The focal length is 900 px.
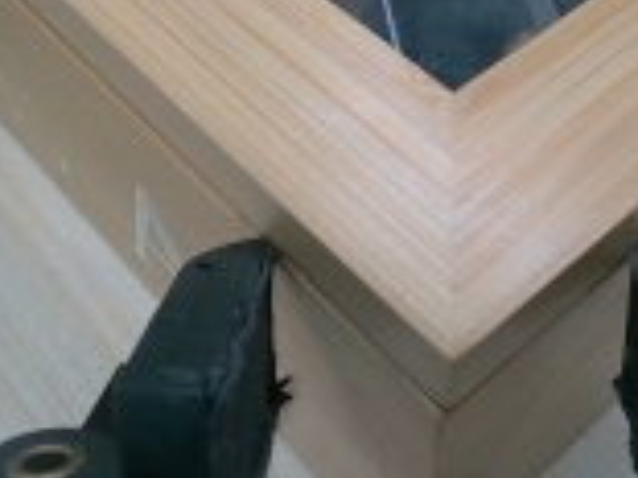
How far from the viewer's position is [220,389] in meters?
0.068

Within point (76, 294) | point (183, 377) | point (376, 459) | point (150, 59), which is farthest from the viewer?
point (76, 294)

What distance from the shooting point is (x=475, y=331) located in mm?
83

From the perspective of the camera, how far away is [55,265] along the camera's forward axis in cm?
19.6

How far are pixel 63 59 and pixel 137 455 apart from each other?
0.065 m

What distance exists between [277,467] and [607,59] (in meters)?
0.100

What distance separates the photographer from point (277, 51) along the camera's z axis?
96 millimetres

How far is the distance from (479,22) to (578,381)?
0.068 meters

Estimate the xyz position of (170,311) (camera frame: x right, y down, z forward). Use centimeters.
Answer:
(-1.3, 0.6, 7.8)

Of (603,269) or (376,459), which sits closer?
(603,269)

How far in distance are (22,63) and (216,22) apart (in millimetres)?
70

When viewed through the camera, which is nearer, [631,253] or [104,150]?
[631,253]

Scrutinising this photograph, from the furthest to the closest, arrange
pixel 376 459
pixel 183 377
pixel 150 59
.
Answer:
pixel 376 459 > pixel 150 59 > pixel 183 377

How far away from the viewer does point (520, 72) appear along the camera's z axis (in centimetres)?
10.1

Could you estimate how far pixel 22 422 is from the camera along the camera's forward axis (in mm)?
175

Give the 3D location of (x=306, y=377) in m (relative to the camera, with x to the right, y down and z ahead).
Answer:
(-0.001, 0.017, 0.112)

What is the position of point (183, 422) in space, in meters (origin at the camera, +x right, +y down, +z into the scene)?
(-0.010, 0.014, 0.068)

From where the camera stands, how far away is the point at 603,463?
0.533ft

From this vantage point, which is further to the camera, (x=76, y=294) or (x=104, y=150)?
(x=76, y=294)

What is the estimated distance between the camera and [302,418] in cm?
13.6

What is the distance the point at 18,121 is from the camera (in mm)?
198

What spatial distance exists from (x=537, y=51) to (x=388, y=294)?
0.037 meters
